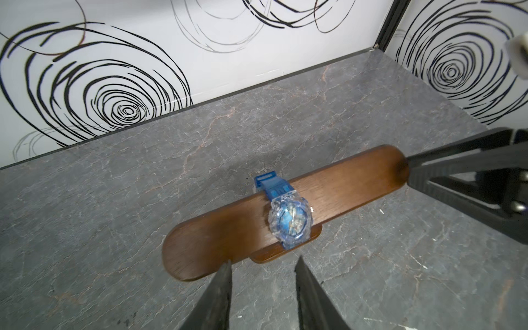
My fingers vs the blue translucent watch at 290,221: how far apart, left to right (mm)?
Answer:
Right 23 millimeters.
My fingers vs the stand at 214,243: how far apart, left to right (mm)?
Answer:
Left 41 millimeters.
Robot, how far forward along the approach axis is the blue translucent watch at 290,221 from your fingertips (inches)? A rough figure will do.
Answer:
About 2 inches.
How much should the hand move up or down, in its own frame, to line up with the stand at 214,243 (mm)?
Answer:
Down 37 millimeters.
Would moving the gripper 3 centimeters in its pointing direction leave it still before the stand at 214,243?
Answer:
Yes.
